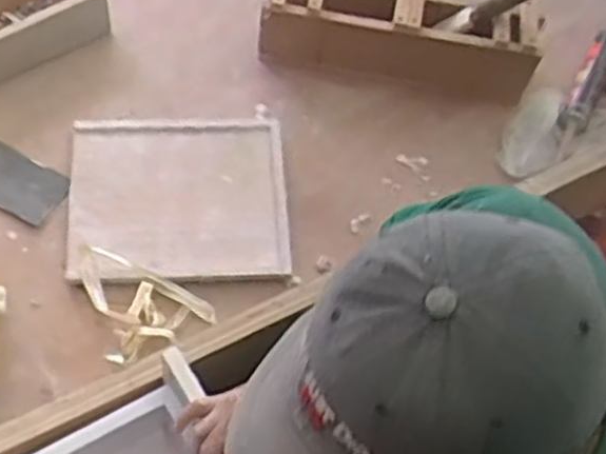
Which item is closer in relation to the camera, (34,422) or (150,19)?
(34,422)

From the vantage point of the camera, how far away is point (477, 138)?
134.9 cm

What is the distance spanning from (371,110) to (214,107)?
0.260 m

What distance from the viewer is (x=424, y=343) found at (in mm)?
466

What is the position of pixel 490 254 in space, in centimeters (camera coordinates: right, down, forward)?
(10.6, 1.6, 47.8)

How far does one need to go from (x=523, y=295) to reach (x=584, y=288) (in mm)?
44

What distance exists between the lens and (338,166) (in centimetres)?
130.4

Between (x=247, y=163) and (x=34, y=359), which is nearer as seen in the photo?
(x=34, y=359)

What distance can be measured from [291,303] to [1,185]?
0.489 m

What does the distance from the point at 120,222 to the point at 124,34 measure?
38.8cm

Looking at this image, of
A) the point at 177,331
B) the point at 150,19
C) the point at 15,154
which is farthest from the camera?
the point at 150,19

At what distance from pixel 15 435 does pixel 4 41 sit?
611mm

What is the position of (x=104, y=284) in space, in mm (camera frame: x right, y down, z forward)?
(-283, 83, 1154)

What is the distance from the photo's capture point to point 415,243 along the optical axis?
19.60 inches

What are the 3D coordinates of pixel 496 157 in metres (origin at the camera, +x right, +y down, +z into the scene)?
(0.298, -0.107, 1.307)

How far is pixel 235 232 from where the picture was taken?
48.01 inches

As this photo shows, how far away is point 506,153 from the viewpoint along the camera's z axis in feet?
4.283

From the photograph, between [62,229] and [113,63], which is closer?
[62,229]

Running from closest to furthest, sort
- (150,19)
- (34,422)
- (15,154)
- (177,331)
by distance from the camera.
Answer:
(34,422) → (177,331) → (15,154) → (150,19)

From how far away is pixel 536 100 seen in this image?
4.469 ft

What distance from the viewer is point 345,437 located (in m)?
0.503

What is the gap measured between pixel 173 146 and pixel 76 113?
0.171 meters

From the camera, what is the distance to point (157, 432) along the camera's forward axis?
1.070 metres
